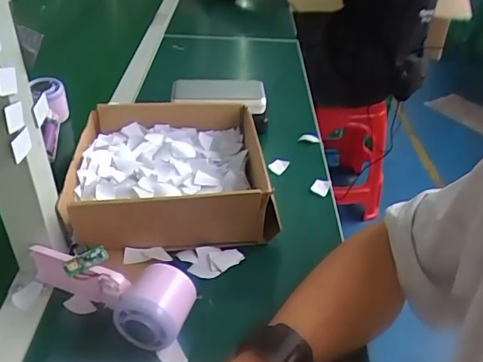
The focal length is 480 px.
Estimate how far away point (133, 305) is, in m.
0.418
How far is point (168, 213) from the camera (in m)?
0.546
